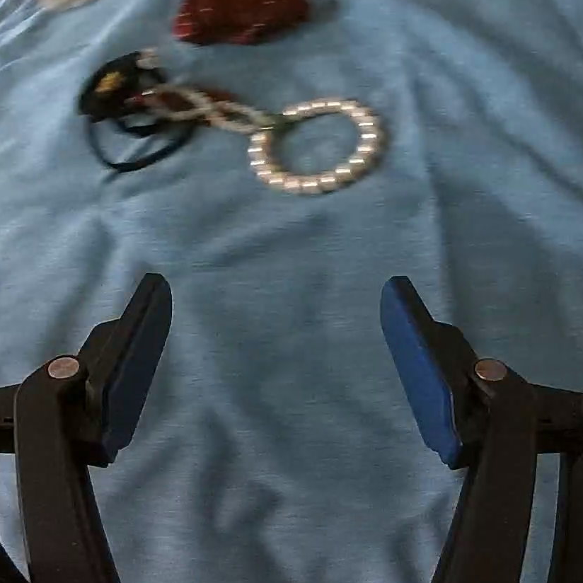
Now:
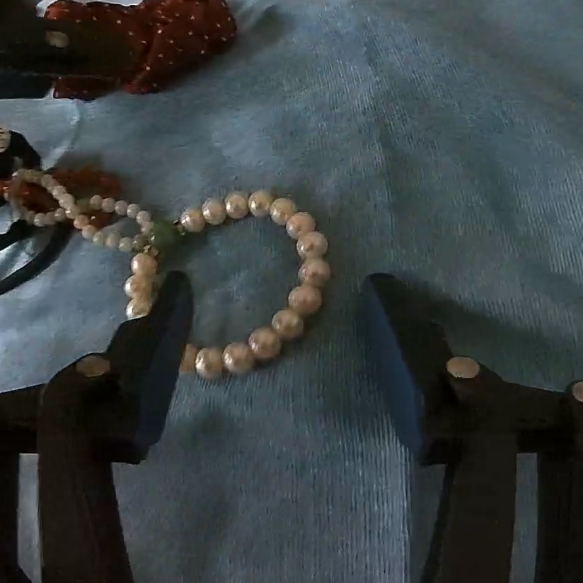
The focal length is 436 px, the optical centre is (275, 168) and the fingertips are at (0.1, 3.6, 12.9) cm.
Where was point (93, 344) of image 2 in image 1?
[228, 188]
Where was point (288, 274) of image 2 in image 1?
[356, 139]
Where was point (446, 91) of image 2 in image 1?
[448, 48]
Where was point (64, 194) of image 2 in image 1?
[200, 98]
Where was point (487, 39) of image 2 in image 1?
[474, 25]
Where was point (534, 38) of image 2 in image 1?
[504, 25]
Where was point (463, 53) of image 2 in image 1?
[459, 31]
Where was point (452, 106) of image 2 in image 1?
[452, 56]
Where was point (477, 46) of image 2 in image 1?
[465, 25]
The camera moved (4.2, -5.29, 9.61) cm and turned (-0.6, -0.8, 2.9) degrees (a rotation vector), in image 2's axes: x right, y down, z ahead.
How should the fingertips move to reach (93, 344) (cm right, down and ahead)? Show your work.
Same point in image 1: (228, 188)
Lens distortion: too large to triangulate
Estimated depth ≈ 13.6 cm
Right of the camera ≈ -6.4 cm
Down from the camera ≈ 6.2 cm
From the fingertips = (right, down, depth) - fingertips = (-6.4, 6.2, 13.6) - (0.1, 3.6, 12.9) = (-6.5, 2.6, 0.7) cm
Between the fingers? no
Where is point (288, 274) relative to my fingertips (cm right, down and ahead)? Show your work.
Same point in image 1: (356, 139)
Lens distortion: small
Without the rotation = (356, 139) rotated by (0.6, 0.8, -2.9) degrees = (361, 130)
Shift in y = 130 - 274 = -144 px
Pixels from centre = 130 - 168 = -38 px
Depth = (focal length · move down - pixels from centre · move ahead) / shift = (436 · (-5.29) - (-38) · 9.61) / (-144) = (-2306.44 - (-365.18)) / (-144) = -1941.26 / (-144) = 13.5 cm
Right of the camera = (x - centre x) · depth / focal length = (288 - 275) · 13.5 / 436 = 0.4 cm
Down from the camera = (y - centre y) · depth / focal length = (274 - 168) · 13.5 / 436 = 3.3 cm
From the fingertips = (right, down, depth) - fingertips = (0.4, 3.3, 13.5) - (0.1, 3.6, 12.9) = (0.3, -0.3, 0.6) cm
Between the fingers? maybe
